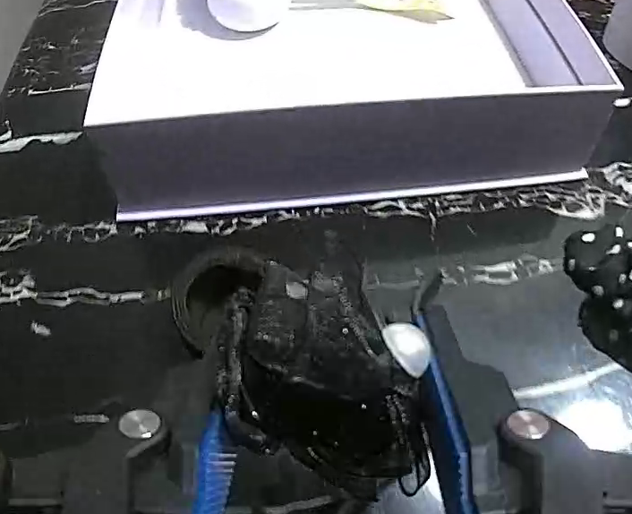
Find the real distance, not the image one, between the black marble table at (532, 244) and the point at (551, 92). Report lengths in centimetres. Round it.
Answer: roughly 7 centimetres
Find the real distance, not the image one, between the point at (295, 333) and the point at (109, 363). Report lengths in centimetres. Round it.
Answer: roughly 15 centimetres
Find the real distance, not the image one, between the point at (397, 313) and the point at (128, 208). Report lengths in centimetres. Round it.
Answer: roughly 12 centimetres
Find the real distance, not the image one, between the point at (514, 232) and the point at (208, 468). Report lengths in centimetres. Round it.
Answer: roughly 19 centimetres
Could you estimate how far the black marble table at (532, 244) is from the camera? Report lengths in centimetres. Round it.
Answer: roughly 23 centimetres
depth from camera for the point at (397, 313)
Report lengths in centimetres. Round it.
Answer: roughly 21 centimetres
